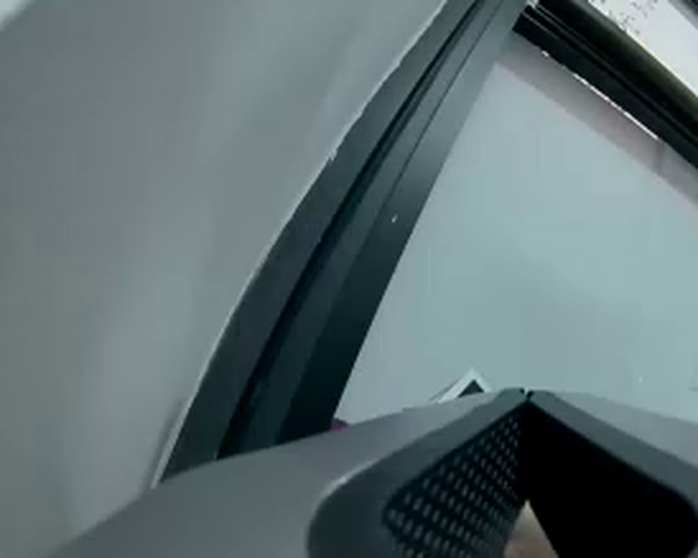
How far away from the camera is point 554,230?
0.445 metres

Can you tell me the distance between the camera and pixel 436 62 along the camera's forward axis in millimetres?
374

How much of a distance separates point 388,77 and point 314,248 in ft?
0.565

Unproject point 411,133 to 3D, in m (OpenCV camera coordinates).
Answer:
(0.053, -0.138, 0.355)

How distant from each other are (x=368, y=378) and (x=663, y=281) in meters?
0.473

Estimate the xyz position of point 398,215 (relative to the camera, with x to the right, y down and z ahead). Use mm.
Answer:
(41, -55, 336)

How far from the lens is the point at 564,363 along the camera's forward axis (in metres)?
0.419

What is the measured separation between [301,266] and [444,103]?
213 mm

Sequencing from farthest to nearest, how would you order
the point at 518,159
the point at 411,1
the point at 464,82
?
the point at 518,159
the point at 464,82
the point at 411,1

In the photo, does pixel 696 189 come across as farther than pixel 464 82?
Yes

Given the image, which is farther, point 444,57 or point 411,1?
point 444,57

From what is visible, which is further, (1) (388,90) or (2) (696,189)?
(2) (696,189)

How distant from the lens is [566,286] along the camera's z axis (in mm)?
435

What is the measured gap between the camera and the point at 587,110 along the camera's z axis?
486 mm

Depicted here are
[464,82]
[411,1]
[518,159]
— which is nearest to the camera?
[411,1]

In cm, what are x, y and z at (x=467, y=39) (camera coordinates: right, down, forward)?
(11.8, -27.9, 38.3)

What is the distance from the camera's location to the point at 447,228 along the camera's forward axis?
1.373 ft

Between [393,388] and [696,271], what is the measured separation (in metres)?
0.557

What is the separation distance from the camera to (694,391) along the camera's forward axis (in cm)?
44.3

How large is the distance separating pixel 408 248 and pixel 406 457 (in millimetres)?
339

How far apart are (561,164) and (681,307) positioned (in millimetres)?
322

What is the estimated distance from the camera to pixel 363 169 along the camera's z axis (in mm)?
331

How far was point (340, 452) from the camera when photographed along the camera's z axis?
8.4 cm
